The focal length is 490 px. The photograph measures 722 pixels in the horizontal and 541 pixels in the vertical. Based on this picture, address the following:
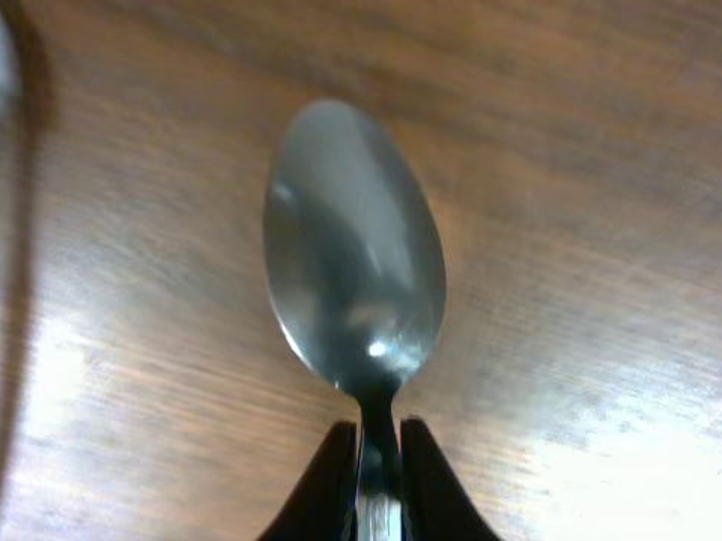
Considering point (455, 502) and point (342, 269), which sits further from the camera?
point (342, 269)

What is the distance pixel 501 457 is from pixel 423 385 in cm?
2.6

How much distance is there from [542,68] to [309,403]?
8.0 centimetres

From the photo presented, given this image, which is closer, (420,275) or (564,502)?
(420,275)

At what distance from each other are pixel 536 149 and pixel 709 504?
0.09 meters

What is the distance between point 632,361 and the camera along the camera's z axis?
9.7 centimetres

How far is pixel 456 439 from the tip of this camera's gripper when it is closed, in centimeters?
2.2

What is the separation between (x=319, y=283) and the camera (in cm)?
8.4

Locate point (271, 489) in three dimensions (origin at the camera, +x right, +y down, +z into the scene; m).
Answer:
(-0.021, 0.052, 0.116)

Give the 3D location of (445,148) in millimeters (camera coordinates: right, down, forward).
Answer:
(15, -22, 85)

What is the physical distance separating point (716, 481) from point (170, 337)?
125mm

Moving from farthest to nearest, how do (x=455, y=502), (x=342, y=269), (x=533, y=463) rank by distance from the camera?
(x=533, y=463), (x=342, y=269), (x=455, y=502)

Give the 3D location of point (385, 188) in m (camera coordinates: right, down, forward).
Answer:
(0.004, -0.014, 0.081)

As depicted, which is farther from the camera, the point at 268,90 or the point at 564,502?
the point at 564,502

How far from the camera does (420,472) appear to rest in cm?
6.9

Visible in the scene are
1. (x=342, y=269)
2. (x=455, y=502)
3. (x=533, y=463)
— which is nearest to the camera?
(x=455, y=502)

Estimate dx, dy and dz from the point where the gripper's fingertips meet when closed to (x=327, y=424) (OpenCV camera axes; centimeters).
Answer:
(-1.1, 0.0, 1.3)

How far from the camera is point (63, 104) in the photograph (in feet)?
0.29

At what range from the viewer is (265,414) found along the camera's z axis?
0.11 meters

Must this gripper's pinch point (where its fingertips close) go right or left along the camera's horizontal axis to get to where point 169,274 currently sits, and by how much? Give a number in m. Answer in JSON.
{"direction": "left", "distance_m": 0.041}

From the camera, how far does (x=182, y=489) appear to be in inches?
4.66

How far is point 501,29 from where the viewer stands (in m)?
0.08

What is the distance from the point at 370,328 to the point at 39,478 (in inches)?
3.81

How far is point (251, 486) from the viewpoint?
0.12 metres

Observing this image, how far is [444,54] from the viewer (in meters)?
0.08

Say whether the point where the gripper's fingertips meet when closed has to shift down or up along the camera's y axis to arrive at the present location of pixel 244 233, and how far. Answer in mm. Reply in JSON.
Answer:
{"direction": "up", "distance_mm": 41}
